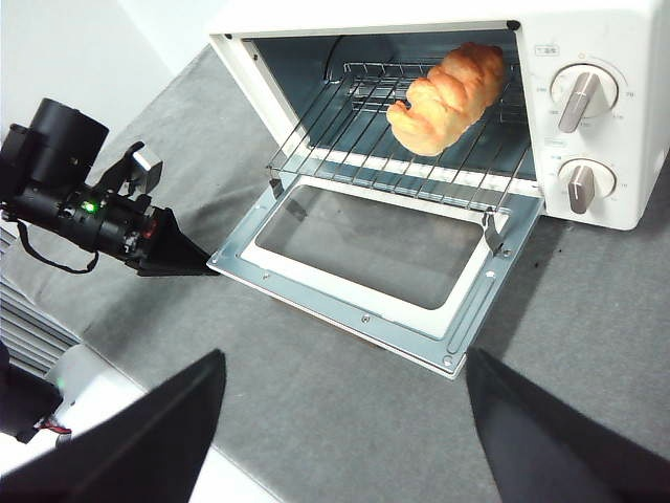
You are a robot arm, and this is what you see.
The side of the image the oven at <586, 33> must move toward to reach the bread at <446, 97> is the left.
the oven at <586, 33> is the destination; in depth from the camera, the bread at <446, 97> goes closer
